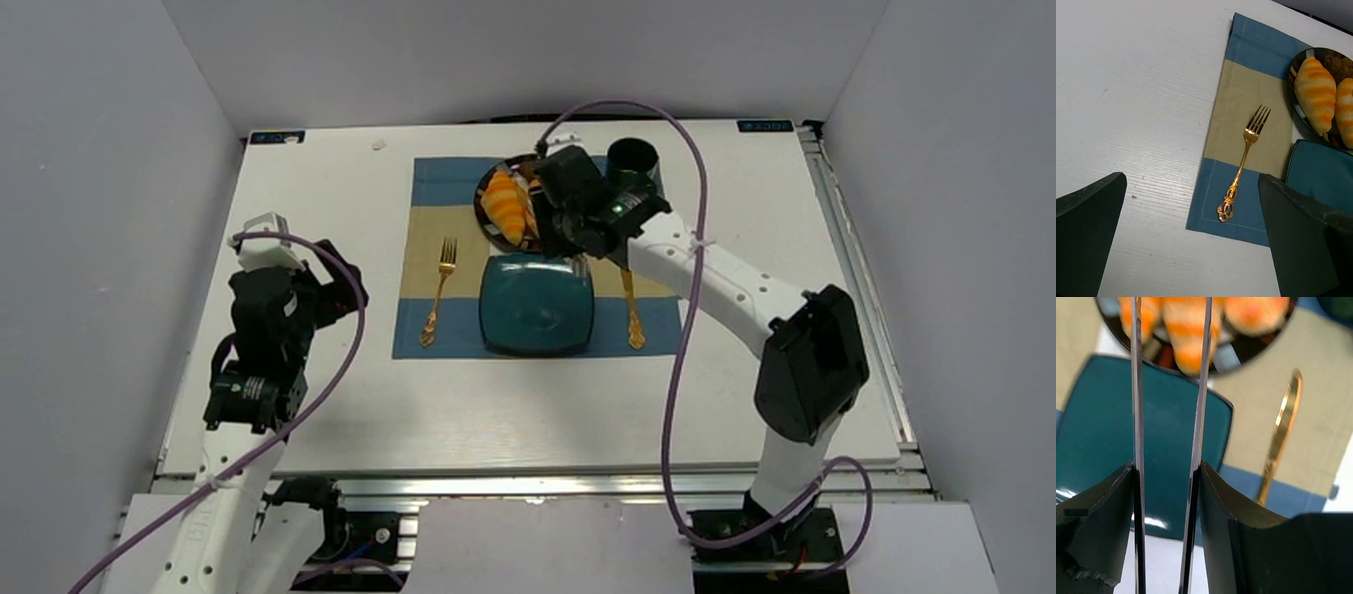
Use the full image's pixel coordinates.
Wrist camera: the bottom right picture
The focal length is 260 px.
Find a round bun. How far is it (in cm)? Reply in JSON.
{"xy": [1257, 303], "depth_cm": 24.6}
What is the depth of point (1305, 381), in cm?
30.4
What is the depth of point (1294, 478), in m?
0.32
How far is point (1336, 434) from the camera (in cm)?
31.0
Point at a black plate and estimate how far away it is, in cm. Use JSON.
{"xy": [1257, 346], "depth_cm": 27.7}
